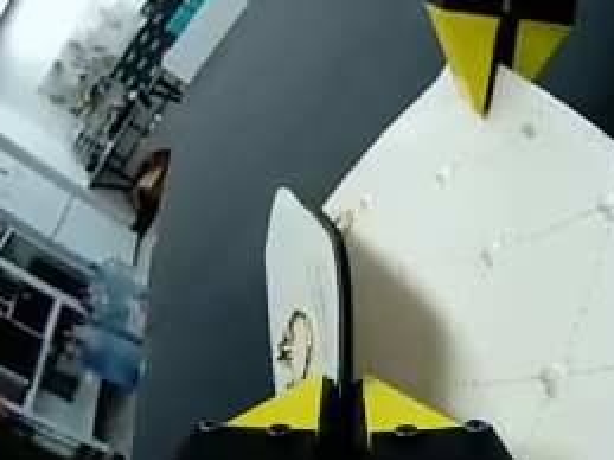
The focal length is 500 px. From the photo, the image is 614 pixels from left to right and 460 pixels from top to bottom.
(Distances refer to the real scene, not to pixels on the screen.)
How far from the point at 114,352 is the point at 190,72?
2.306m

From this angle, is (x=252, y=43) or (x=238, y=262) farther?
(x=252, y=43)

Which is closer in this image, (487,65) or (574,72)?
(487,65)

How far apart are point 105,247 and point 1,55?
286.7 centimetres

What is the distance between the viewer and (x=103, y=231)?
5009 millimetres

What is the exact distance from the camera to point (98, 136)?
560.7cm

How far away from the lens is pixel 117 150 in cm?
562.0

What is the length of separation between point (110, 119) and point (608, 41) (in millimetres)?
6025

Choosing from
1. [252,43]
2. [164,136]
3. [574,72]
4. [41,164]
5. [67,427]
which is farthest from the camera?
[164,136]

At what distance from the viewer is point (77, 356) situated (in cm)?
309.5

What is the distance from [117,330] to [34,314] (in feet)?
3.379

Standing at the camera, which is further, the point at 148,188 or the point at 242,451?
the point at 148,188

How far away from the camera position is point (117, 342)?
3201mm

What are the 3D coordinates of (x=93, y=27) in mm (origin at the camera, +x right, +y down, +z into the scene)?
(-2527, -2317, 5148)

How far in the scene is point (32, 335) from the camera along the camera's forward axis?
11.274 feet

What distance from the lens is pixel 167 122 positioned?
18.120ft

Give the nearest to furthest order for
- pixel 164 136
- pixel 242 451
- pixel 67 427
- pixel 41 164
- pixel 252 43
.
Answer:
pixel 242 451 → pixel 252 43 → pixel 67 427 → pixel 41 164 → pixel 164 136

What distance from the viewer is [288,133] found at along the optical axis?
0.483 metres

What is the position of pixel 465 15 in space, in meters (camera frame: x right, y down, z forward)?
(0.054, -0.073, 0.154)

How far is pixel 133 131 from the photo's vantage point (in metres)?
5.527

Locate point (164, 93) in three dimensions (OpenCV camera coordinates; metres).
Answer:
(-1.620, -1.517, 5.368)

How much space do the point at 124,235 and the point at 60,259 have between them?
103.2cm

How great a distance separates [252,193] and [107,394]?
3.646 metres
